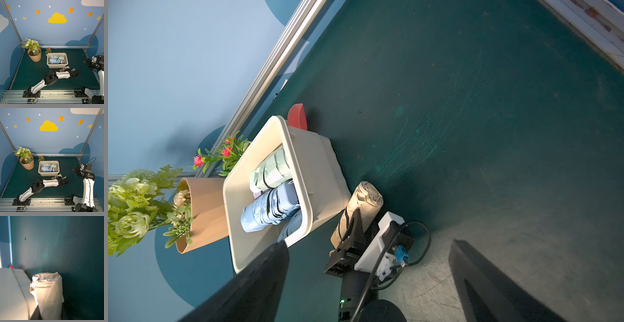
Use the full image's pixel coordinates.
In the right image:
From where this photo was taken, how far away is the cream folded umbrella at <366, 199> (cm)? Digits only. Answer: 34.1
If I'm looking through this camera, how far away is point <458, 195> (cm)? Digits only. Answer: 28.9
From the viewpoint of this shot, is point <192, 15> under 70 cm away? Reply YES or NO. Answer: YES
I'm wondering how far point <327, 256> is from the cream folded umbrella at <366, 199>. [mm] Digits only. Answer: 206
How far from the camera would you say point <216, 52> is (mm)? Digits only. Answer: 428
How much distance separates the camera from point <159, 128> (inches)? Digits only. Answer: 21.2
